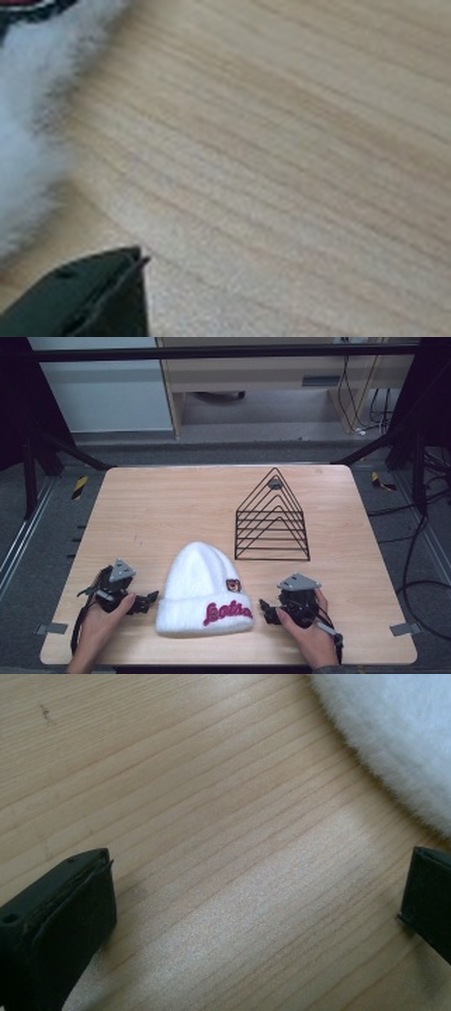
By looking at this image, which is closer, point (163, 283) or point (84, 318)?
point (84, 318)

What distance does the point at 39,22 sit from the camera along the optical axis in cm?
14.6

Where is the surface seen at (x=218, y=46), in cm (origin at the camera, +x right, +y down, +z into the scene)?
(0.0, -2.2, 14.0)

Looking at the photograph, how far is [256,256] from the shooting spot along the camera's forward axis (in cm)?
11.4

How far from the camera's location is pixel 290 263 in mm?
113

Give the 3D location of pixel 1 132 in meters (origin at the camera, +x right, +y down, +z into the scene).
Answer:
(-0.036, -0.005, 0.134)

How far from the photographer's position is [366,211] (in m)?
0.116

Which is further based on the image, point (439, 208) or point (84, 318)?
point (439, 208)

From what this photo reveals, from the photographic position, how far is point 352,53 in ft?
0.441

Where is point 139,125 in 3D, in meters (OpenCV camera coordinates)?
(-0.014, -0.007, 0.133)

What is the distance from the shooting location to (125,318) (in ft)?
0.273

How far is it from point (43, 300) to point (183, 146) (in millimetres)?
54

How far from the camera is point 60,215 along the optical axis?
125mm

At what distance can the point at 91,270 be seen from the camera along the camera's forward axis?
8.5cm

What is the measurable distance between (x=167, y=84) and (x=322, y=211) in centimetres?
3.8

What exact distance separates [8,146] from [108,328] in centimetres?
6.1

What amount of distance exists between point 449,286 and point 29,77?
8.2cm

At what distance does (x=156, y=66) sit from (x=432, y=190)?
5.5 centimetres

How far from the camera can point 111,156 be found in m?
0.130

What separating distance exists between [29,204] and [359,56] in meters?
0.061
